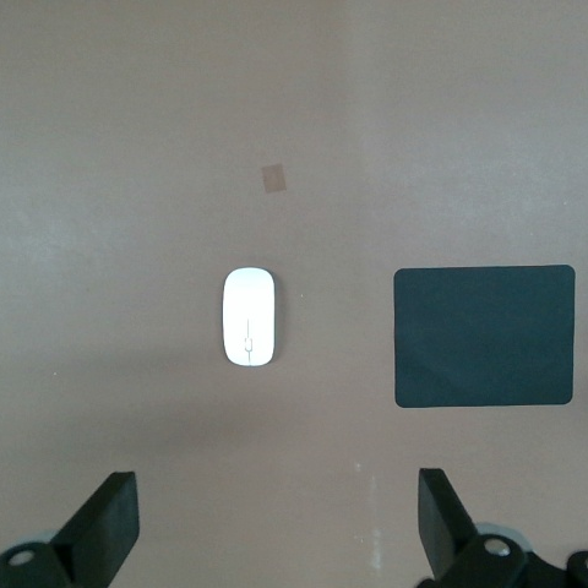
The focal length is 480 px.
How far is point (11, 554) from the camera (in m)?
0.104
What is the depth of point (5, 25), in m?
0.530
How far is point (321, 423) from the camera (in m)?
0.558
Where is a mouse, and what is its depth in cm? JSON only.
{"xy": [250, 297], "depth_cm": 53.8}
